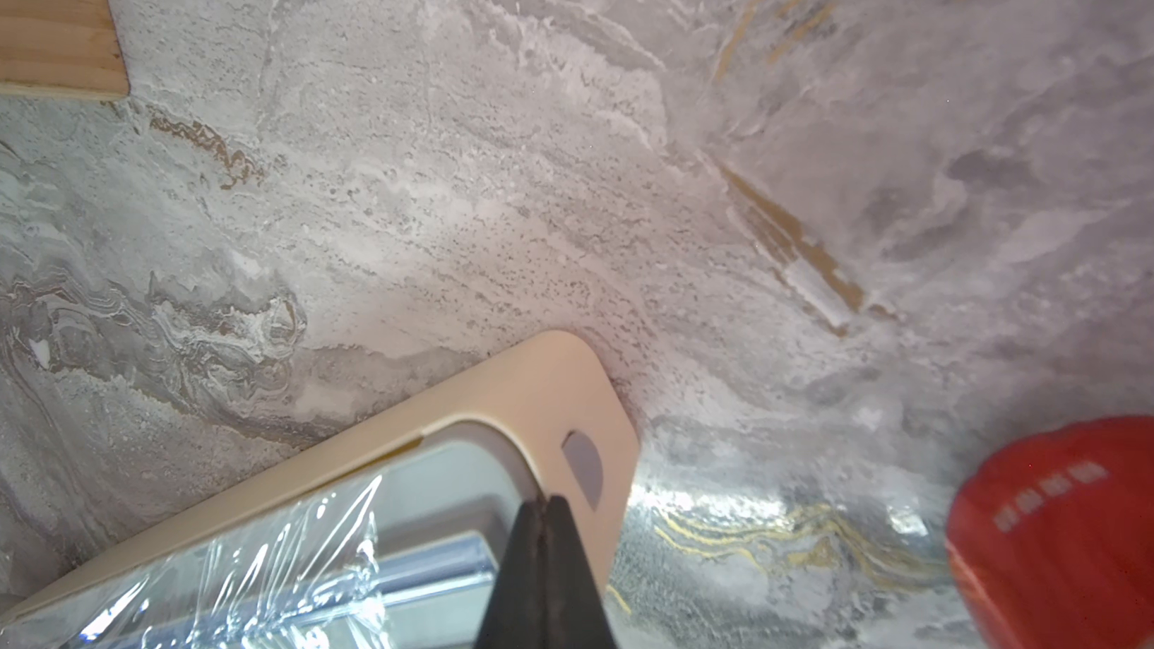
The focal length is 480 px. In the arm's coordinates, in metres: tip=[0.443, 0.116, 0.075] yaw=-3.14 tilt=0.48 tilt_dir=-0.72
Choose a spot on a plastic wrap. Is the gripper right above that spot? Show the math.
Plastic wrap: at (270, 606)
Going straight down, the gripper lands at: (578, 455)
Gap right in the picture ≈ -0.072 m
Gap up in the picture ≈ -0.038 m
Picture right, in the arm's axes = (cos(yaw), sin(yaw)) = (cos(-3.14), sin(-3.14)) = (-1.000, -0.002)
Picture up, in the arm's axes = (-sin(yaw), cos(yaw)) = (0.002, -1.000)
Move = gap right × picture right + gap up × picture up = -0.072 × (-1.000, -0.002) + (-0.038) × (0.002, -1.000) = (0.072, 0.038) m
New position = tip + move = (0.443, 0.116) + (0.072, 0.038) = (0.515, 0.154) m
Distance to move = √(0.072² + 0.038²) = 0.081 m
Lined up (within 0.02 m)? 0.081 ≥ 0.02, so no
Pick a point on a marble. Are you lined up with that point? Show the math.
Marble: at (774, 112)
Going straight down, the gripper lands at: (578, 455)
Gap right in the picture ≈ 0.041 m
Gap up in the picture ≈ 0.080 m
Picture right, in the arm's axes = (cos(yaw), sin(yaw)) = (cos(-3.14), sin(-3.14)) = (-1.000, -0.002)
Picture up, in the arm's axes = (-sin(yaw), cos(yaw)) = (0.002, -1.000)
Move = gap right × picture right + gap up × picture up = 0.041 × (-1.000, -0.002) + 0.080 × (0.002, -1.000) = (-0.041, -0.080) m
New position = tip + move = (0.443, 0.116) + (-0.041, -0.080) = (0.402, 0.036) m
Distance to move = √((-0.041)² + (-0.080)²) = 0.090 m
Lined up (within 0.02 m)? 0.090 ≥ 0.02, so no
